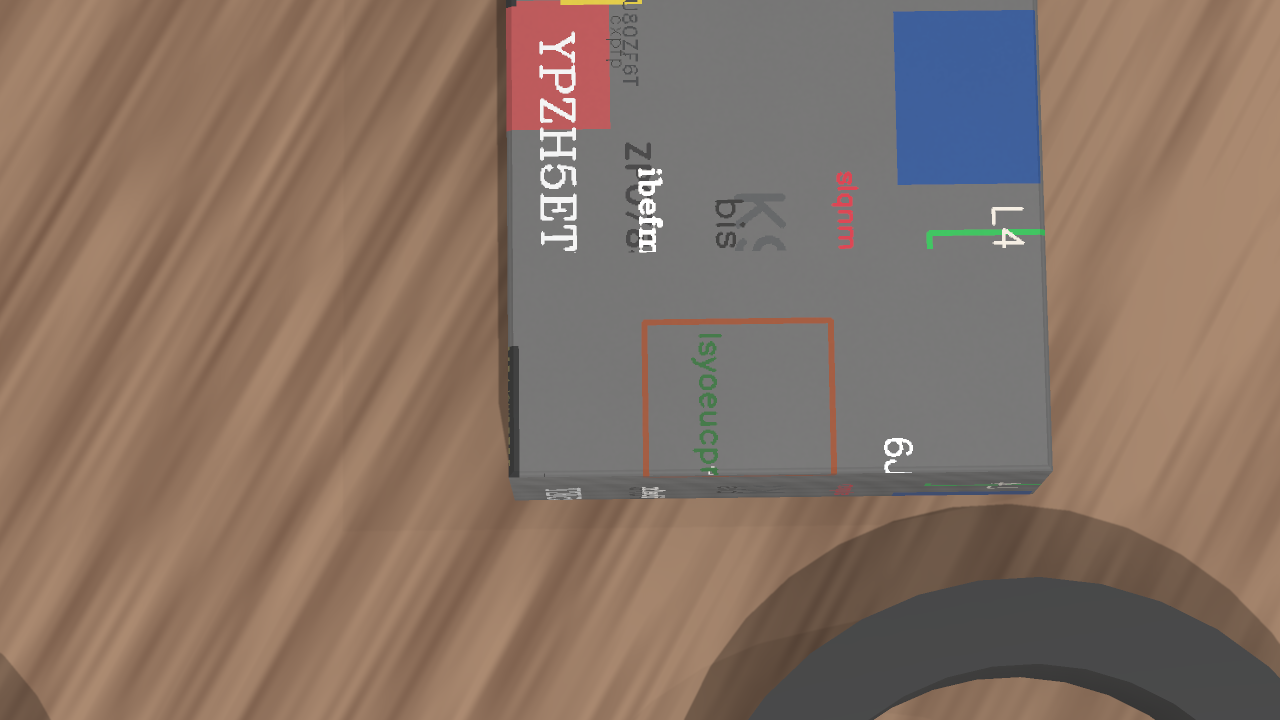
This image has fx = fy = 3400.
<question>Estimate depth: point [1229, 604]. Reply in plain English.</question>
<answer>It's roughly 0.505 metres from the lens.</answer>
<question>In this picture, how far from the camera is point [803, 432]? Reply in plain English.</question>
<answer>Depth: 0.482 metres.</answer>
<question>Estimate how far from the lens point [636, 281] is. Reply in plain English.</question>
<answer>The depth is 0.486 metres.</answer>
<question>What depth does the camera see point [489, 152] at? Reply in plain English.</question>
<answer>That's 0.516 metres.</answer>
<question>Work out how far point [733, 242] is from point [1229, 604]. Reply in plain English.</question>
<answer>About 0.093 metres apart.</answer>
